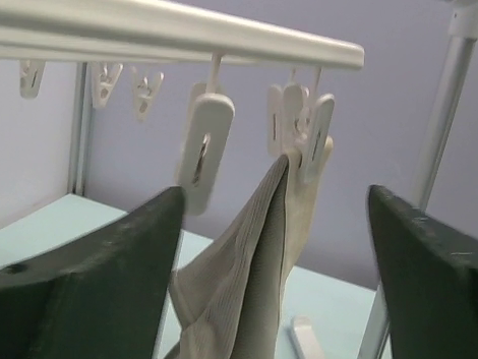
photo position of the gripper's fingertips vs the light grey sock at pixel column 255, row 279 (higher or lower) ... higher
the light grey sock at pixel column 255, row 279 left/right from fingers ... left: 9 millimetres
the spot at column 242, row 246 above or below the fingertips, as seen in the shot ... below
